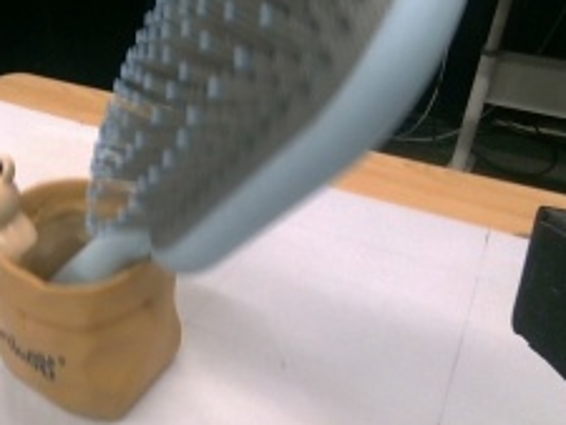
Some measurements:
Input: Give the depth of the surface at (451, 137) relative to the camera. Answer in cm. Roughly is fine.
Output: The depth is 183 centimetres.
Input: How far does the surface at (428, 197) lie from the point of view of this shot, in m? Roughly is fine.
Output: The surface at (428, 197) sits about 0.40 metres away.
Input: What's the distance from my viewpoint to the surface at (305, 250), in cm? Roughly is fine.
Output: I'd say 33 centimetres.
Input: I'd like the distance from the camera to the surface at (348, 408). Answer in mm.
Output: Approximately 242 millimetres.
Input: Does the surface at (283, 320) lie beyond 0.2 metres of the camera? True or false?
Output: True.
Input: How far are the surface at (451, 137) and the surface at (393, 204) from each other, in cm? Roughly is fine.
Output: Close to 154 centimetres.
